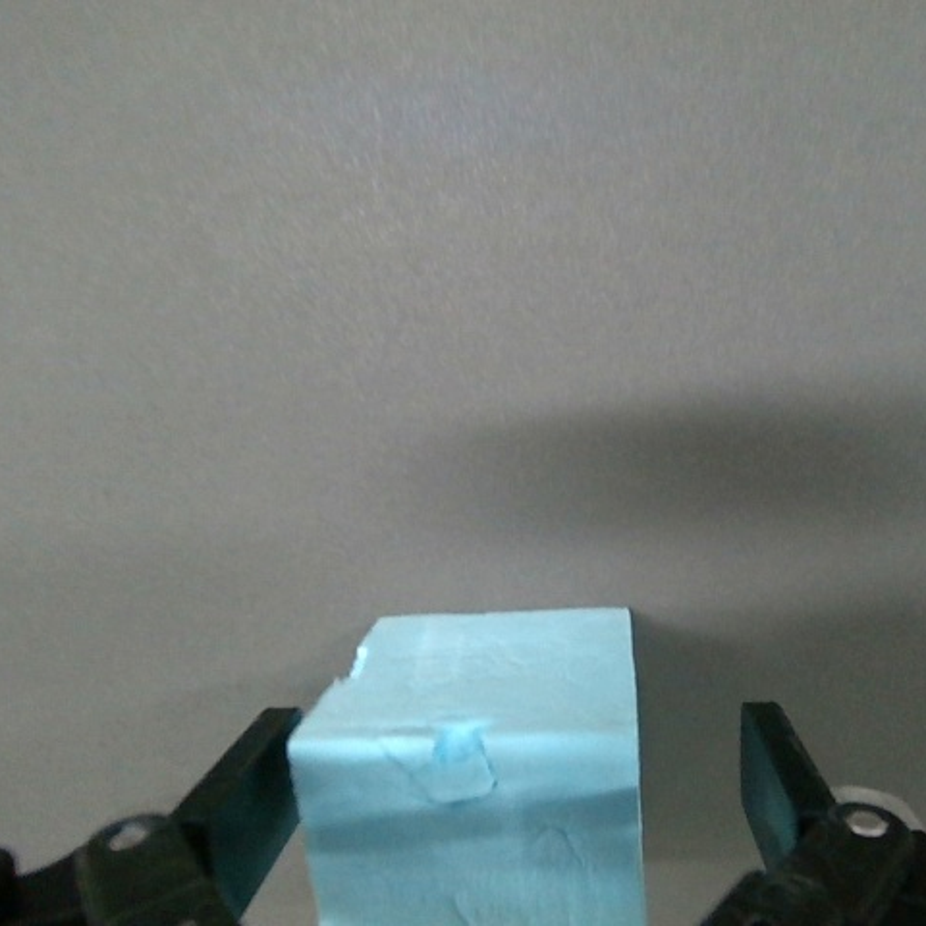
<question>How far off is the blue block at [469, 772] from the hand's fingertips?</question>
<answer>Around 4.2 cm.</answer>
